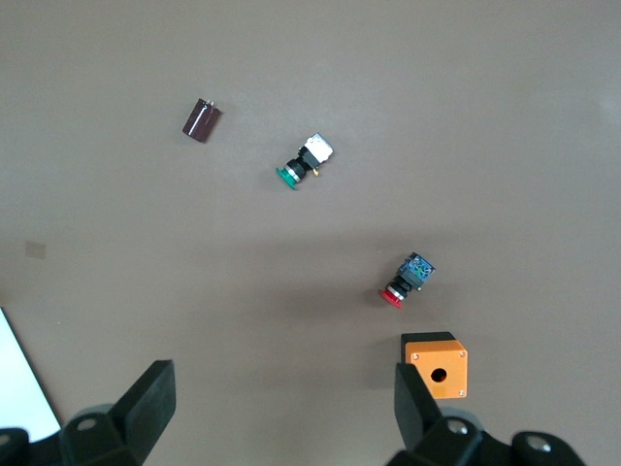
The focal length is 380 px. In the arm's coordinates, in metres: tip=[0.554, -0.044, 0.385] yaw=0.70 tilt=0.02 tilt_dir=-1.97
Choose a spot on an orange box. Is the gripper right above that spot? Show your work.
Orange box: at (439, 356)
Going straight down, the gripper lands at: (308, 241)
Gap right in the picture: about 0.176 m
Gap up in the picture: about -0.151 m
Picture right, in the arm's axes = (cos(yaw), sin(yaw)) = (cos(0.70), sin(0.70)) = (0.765, 0.644)
Picture up, in the arm's axes = (-sin(yaw), cos(yaw)) = (-0.644, 0.765)
Move = gap right * picture right + gap up * picture up = 0.176 * (0.765, 0.644) + (-0.151) * (-0.644, 0.765) = (0.232, -0.002) m
New position = tip + move = (0.554, -0.044) + (0.232, -0.002) = (0.786, -0.046) m
Length of the move = sqrt(0.232^2 + (-0.002)^2) = 0.232 m
Lined up (within 0.02 m)? 0.232 >= 0.02, so no
